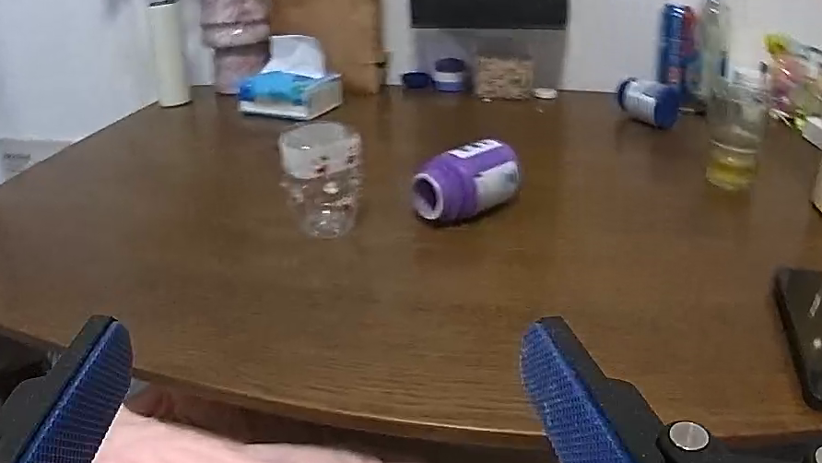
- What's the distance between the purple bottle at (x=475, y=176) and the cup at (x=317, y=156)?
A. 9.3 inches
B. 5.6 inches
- B
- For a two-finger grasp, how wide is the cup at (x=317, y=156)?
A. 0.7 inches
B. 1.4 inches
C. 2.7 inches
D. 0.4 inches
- C
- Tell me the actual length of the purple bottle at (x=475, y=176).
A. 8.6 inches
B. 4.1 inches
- B
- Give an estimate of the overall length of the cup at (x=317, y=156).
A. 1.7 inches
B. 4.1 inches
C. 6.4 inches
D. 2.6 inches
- B
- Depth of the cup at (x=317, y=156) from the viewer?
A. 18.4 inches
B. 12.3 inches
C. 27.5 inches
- A
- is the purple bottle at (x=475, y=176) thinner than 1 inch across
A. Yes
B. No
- B
